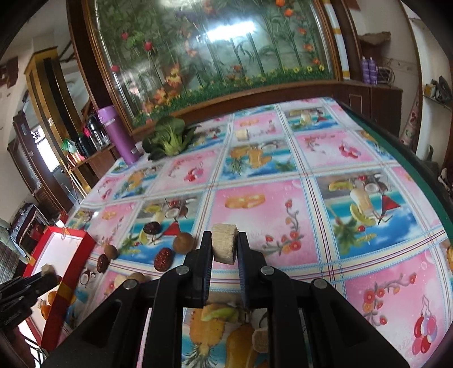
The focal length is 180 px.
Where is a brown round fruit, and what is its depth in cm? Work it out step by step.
Location: (183, 243)
Endpoints: (172, 243), (194, 243)
Size in the image = 194 − 172 = 22 px
True size ≈ 2.4 cm
Depth = focal length × true size / size in the image = 180 × 2.4 / 22 = 19.6 cm
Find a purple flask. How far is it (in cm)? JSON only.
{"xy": [109, 118], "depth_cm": 43.3}
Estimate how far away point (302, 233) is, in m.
0.167
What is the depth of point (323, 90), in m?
0.956
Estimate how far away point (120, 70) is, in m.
1.035
